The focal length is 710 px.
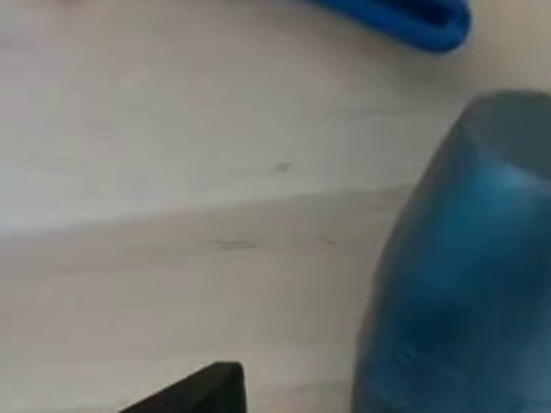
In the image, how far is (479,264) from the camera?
0.293 feet

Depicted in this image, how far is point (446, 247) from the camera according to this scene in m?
0.09

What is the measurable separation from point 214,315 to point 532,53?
3.10 inches

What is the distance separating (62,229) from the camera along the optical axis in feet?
0.47

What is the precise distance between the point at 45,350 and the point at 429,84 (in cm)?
9.5

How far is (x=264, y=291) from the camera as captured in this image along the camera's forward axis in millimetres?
143

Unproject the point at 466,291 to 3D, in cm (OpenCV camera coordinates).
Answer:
(2.5, 1.1, 9.1)

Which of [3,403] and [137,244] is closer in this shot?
[137,244]

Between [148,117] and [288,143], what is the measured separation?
2.4 cm

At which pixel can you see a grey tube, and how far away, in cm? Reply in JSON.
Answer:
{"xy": [503, 326], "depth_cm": 9.1}

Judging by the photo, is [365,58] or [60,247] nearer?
[365,58]

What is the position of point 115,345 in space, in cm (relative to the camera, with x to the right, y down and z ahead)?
(-3.2, 2.9, 15.4)

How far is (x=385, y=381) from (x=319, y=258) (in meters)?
0.04

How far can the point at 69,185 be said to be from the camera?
13.8 centimetres

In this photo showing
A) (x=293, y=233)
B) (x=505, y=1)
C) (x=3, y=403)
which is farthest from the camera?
(x=3, y=403)

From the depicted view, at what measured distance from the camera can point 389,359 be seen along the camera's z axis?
10.3 centimetres

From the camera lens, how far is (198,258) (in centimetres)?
14.2

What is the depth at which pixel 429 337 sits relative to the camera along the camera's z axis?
97 mm
